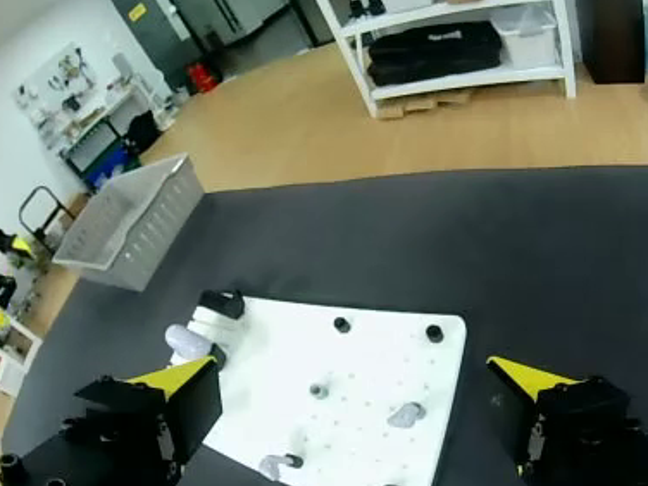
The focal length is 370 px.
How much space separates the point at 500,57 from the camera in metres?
1.584

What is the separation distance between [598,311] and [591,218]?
3.72 inches

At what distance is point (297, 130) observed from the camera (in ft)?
7.812

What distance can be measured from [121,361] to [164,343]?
0.307 ft

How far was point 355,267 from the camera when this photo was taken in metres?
0.355

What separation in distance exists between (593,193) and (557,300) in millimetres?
123

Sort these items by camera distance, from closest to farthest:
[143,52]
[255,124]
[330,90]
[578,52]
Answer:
[578,52], [330,90], [255,124], [143,52]

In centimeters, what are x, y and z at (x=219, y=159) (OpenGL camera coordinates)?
(-80.5, 63.0, -266.8)

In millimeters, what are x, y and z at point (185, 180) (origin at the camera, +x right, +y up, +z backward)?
(-235, 104, -580)

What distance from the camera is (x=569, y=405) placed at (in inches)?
2.42

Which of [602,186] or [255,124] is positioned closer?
[602,186]

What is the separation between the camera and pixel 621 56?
120.9 cm

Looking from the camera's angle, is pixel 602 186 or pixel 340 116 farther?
pixel 340 116

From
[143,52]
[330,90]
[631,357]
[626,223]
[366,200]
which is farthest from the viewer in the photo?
[143,52]

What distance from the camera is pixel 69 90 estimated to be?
3.327 meters

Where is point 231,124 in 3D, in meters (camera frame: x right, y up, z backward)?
(-0.837, 1.039, -3.066)

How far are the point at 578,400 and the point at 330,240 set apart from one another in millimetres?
341

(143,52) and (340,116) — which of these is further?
(143,52)

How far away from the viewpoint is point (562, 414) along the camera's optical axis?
0.193ft

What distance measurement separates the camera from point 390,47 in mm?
1807

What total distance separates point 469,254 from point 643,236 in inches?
6.42

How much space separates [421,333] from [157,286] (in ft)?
1.311

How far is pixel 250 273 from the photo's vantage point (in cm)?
42.3
